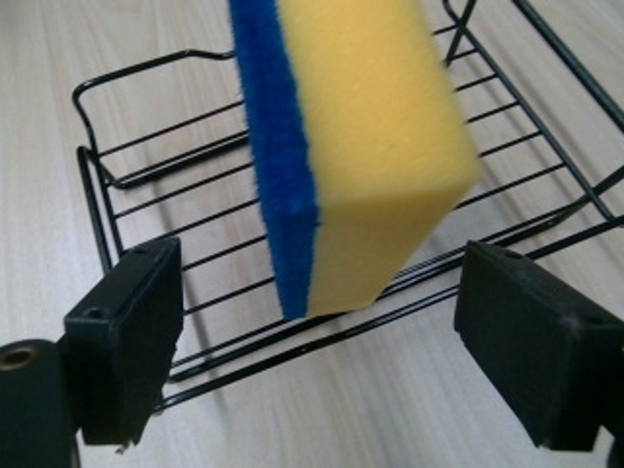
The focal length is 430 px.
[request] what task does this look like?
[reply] It looks like the gripper is either placing a sponge on a wire rack or picking it up from there.
[request] The rack at (158, 195) — depth in cm? No need to be exact. Digits only.
[reply] 22
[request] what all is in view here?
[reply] A blue and yellow sponge, a black wire rack, a light wood-look surface and two black gripper fingers.
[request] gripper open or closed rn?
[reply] Open, fingers wide apart.
